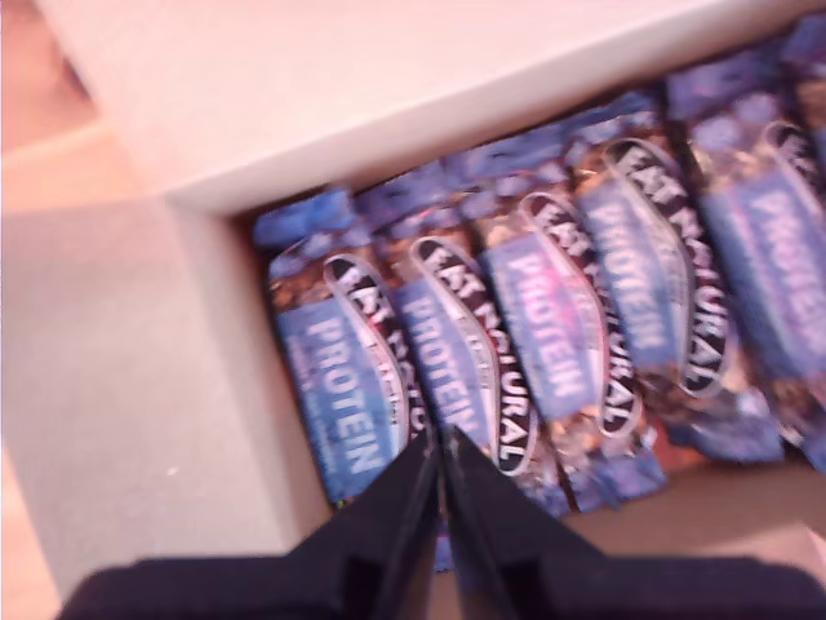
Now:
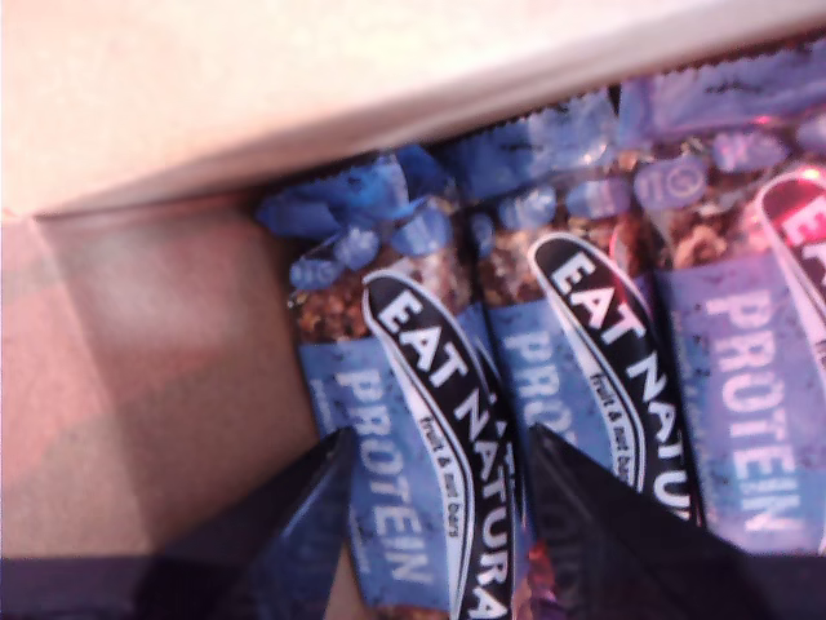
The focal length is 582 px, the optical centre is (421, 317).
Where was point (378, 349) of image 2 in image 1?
[336, 305]
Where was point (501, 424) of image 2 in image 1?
[409, 357]
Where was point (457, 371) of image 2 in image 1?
[385, 315]
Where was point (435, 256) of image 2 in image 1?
[363, 248]
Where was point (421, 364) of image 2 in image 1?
[365, 310]
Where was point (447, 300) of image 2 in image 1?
[372, 274]
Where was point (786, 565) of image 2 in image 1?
on the gripper
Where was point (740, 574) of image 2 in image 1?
on the gripper
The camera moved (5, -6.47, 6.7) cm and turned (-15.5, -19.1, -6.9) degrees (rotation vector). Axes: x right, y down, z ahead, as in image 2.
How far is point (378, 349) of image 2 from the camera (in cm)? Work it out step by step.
Same point in image 1: (336, 305)
Lens distortion: small
With the camera's turn undone = (336, 305) rotated by (15.5, 19.1, 6.9) degrees = (546, 142)
Parallax in y = 142 - 349 = -207 px
Pixels from centre = 142 - 317 = -175 px
Depth = (focal length · move down - pixels from centre · move ahead) / parallax = (582 · (-6.47) - (-175) · 6.7) / (-207) = (-3765.54 - (-1172.5)) / (-207) = -2593.04 / (-207) = 12.5 cm
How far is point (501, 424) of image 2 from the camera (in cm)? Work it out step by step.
Same point in image 1: (409, 357)
Lens distortion: small
With the camera's turn undone = (409, 357) rotated by (15.5, 19.1, 6.9) degrees = (617, 205)
Parallax in y = 205 - 424 = -219 px
Pixels from centre = 205 - 317 = -112 px
Depth = (focal length · move down - pixels from centre · move ahead) / parallax = (582 · (-6.47) - (-112) · 6.7) / (-219) = (-3765.54 - (-750.4)) / (-219) = -3015.14 / (-219) = 13.8 cm
